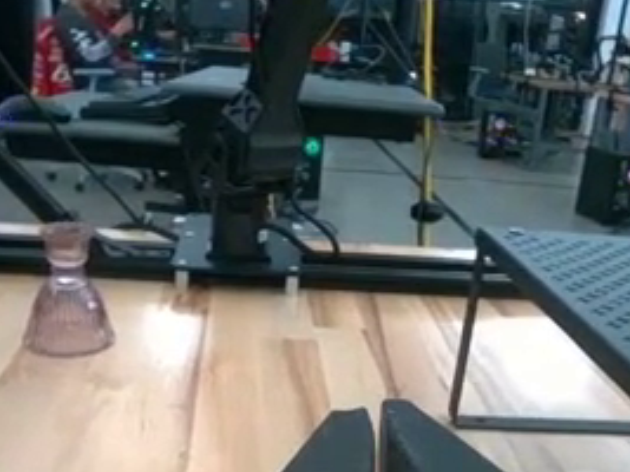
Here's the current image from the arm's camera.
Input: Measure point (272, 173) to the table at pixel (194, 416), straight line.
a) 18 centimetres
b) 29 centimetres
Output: b) 29 centimetres
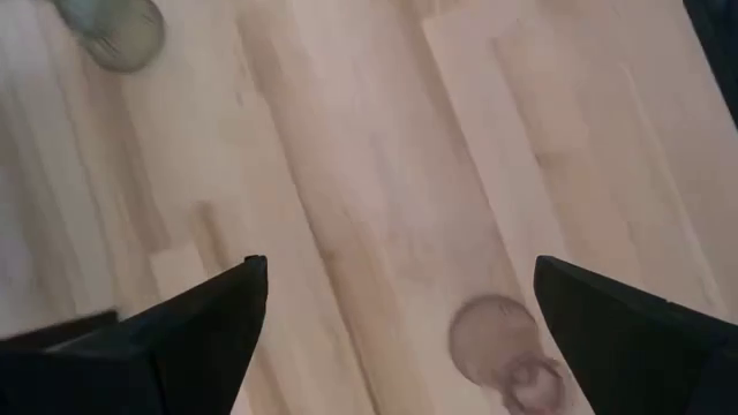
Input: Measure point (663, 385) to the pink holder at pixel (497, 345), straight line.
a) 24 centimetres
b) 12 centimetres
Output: a) 24 centimetres
